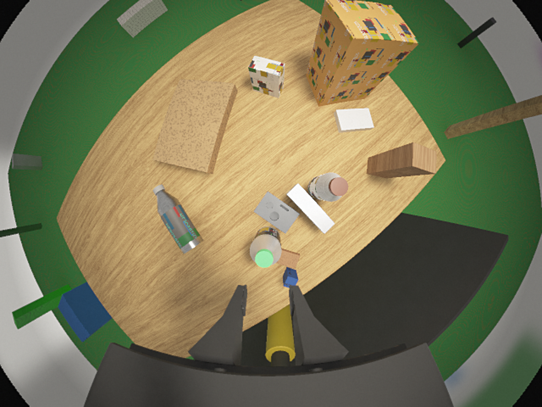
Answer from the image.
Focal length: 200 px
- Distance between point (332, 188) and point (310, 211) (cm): 10.9
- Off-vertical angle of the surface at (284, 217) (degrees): 90
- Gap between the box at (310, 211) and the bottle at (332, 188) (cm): 0.8
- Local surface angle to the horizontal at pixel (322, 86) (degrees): 90
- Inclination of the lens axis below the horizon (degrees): 86
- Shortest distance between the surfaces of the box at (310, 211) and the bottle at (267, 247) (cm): 7.4
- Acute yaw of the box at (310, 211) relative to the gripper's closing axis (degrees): 46
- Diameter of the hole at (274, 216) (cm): 2.1
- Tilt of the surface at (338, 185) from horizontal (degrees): 0
